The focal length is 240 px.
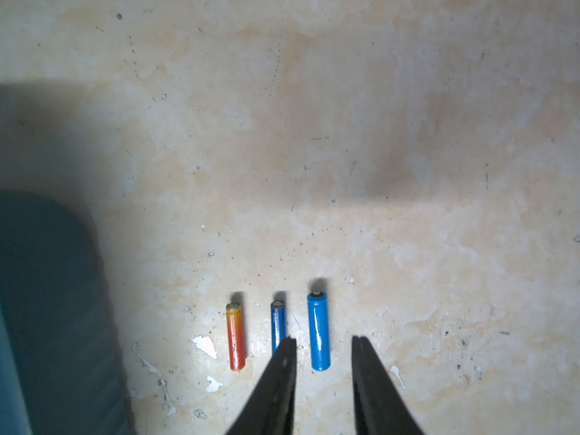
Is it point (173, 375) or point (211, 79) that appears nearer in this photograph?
point (211, 79)

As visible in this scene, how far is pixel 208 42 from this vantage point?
0.535 ft

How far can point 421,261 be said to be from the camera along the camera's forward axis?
172mm

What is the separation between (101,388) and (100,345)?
2.3 centimetres

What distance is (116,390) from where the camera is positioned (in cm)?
17.4

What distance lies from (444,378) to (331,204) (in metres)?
0.155

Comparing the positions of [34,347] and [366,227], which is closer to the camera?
[34,347]

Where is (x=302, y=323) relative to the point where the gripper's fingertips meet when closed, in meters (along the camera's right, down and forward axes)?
(0.000, 0.023, 0.084)

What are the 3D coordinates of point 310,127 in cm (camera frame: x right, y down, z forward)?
(1.5, -5.8, 16.6)

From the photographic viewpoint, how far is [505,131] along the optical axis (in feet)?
0.527

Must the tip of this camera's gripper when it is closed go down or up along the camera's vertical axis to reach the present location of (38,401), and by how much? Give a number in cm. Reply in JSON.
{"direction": "down", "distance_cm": 2.8}

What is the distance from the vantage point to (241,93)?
6.51 inches

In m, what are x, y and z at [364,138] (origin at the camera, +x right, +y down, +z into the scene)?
(0.053, -0.051, 0.165)

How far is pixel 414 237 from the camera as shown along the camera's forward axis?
0.170 metres

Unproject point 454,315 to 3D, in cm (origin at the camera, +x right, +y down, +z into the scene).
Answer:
(12.5, 6.9, 17.5)

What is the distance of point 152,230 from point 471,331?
9.56 inches

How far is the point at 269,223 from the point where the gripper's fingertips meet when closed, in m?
0.093

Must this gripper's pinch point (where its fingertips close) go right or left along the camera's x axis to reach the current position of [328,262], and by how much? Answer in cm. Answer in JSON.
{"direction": "right", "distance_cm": 1.9}

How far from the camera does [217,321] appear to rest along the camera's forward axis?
181 mm

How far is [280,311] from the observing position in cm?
17.0

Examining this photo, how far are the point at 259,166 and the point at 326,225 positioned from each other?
0.060 meters

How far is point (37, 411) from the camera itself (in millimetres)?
122

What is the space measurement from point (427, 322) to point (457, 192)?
0.093 metres

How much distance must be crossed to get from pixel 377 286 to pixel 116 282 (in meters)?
0.183
